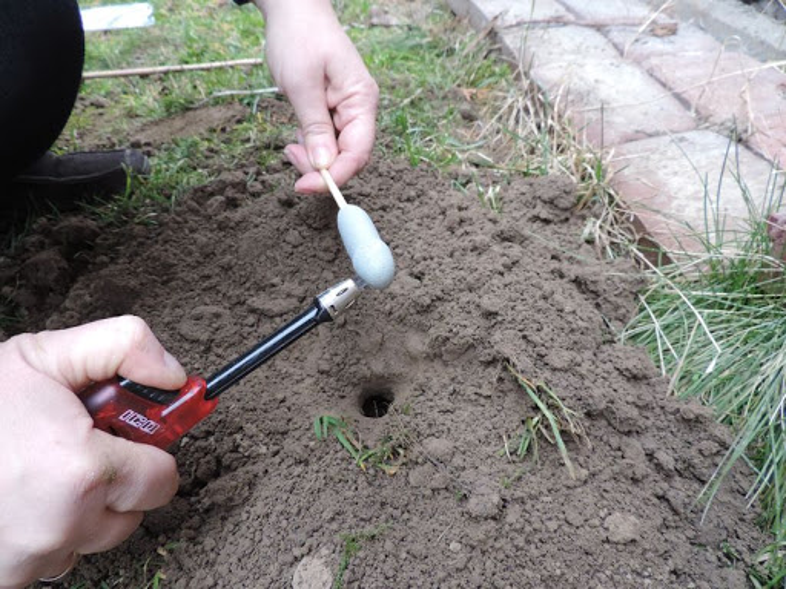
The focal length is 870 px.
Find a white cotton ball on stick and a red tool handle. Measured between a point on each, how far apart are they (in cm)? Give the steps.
White cotton ball on stick: at (366, 247), depth ~ 41.3 cm
Red tool handle: at (148, 410), depth ~ 38.6 cm
Offset in the image plane ~ 12.1 cm
Depth offset = 41.3 - 38.6 = 2.7 cm
Distance = sqrt(offset in the image plane**2 + depth offset**2) = sqrt(12.1**2 + 2.7**2) = 12.4 cm
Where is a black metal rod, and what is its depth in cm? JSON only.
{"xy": [266, 350], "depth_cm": 40.8}
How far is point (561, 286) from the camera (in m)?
0.493
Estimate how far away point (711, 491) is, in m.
0.421
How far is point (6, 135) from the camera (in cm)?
54.1
